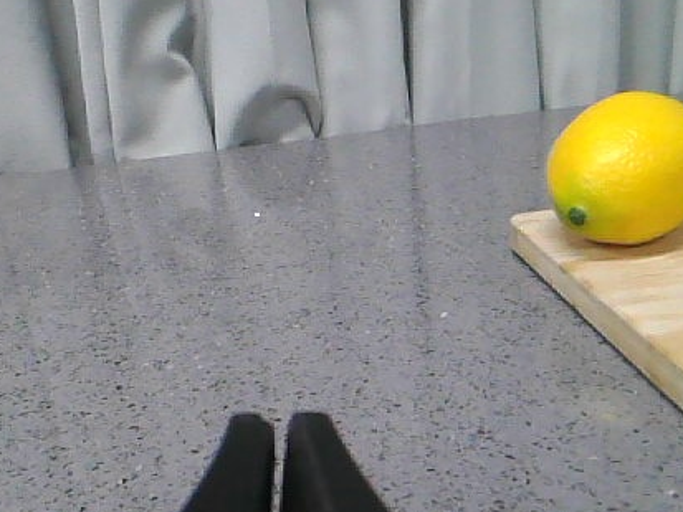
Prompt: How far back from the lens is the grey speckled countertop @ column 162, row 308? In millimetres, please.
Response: It's 418 mm away.

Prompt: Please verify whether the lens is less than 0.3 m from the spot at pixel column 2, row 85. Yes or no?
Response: no

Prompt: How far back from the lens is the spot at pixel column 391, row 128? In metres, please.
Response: Roughly 0.746 m from the viewpoint.

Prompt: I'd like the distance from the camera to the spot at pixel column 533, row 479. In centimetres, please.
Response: Roughly 27.0 cm.

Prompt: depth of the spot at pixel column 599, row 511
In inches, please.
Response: Roughly 10.0 in from the viewpoint.

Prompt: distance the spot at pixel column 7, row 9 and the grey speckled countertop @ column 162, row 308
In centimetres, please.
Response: approx 38.7 cm

